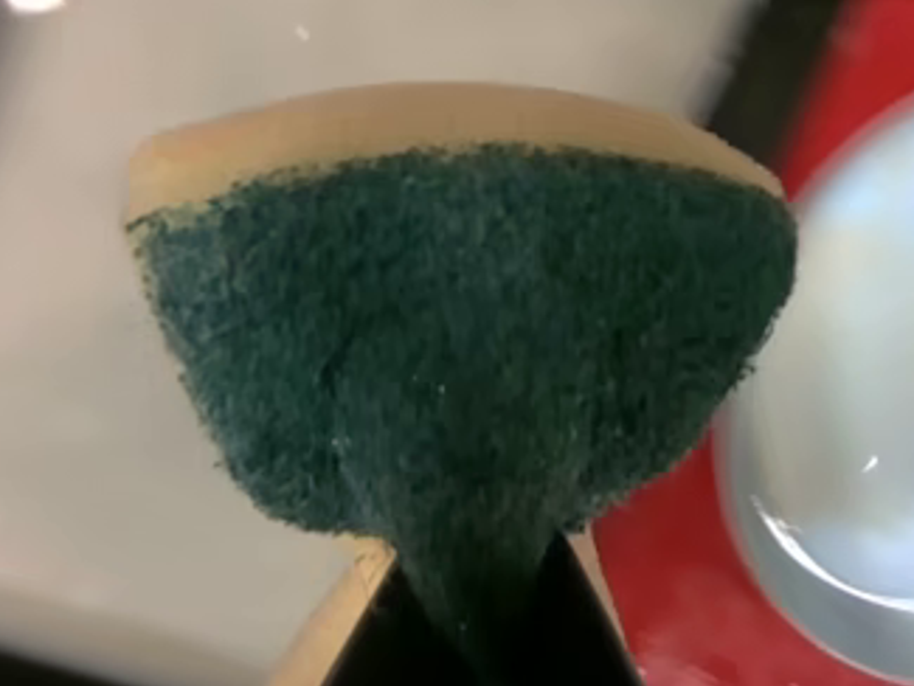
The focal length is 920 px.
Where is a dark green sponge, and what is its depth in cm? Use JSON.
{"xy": [468, 319], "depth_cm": 8.2}
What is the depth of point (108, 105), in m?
0.22
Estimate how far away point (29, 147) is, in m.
0.22
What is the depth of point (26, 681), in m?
0.24
